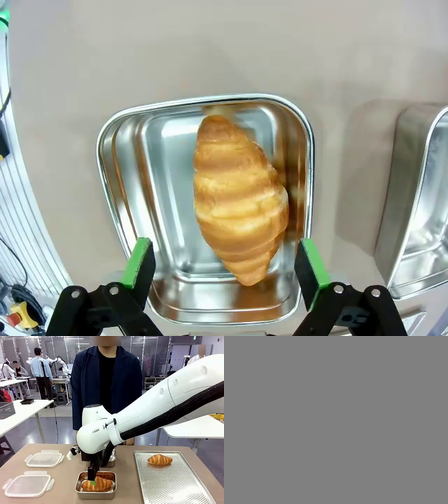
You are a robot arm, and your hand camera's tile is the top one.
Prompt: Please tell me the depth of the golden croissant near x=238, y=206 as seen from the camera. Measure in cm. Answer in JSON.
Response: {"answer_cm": 16.2}

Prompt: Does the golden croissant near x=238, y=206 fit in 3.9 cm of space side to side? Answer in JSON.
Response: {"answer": false}

